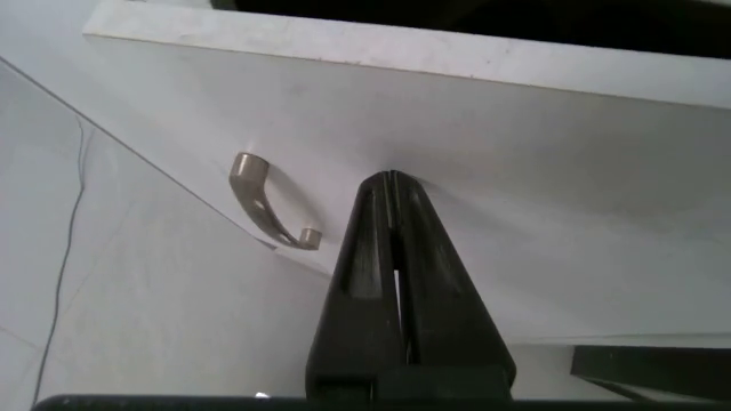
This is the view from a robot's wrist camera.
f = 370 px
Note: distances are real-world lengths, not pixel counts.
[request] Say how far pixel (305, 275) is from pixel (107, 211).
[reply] 610 mm
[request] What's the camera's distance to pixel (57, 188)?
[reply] 1091 mm
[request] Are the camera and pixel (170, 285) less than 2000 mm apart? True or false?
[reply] True
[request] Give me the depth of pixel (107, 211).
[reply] 1037 mm
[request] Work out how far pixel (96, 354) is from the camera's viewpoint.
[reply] 899 mm
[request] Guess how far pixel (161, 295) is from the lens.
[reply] 921 mm
